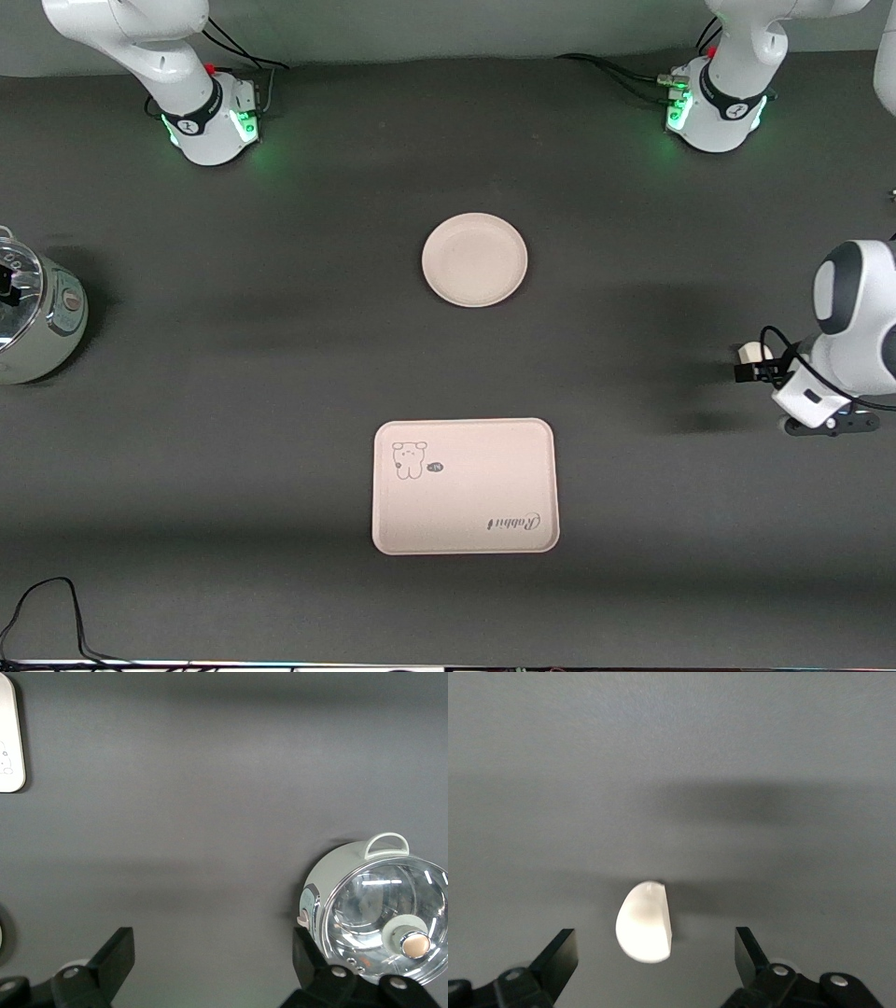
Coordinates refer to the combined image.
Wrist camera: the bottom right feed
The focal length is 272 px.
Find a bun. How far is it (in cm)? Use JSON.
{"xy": [646, 923], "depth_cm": 22.5}
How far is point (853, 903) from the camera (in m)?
0.238
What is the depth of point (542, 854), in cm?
24.2
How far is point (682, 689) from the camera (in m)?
0.187
